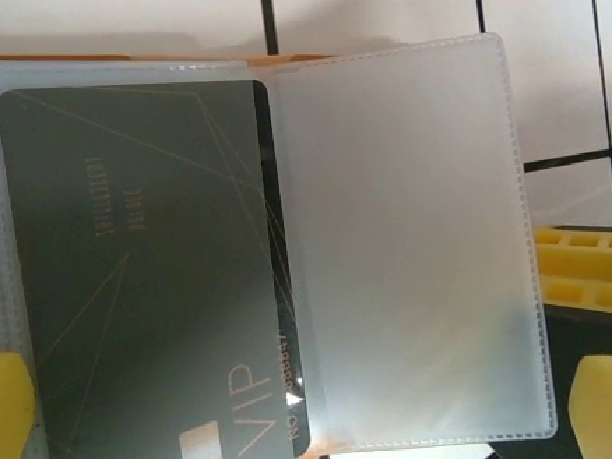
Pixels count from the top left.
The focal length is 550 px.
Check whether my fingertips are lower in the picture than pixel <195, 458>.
No.
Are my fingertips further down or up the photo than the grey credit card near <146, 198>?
Down.
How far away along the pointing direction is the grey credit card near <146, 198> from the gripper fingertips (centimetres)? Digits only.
2.3
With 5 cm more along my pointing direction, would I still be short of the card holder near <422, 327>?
No.
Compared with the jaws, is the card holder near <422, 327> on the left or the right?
right
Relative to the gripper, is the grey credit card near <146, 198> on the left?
Yes.
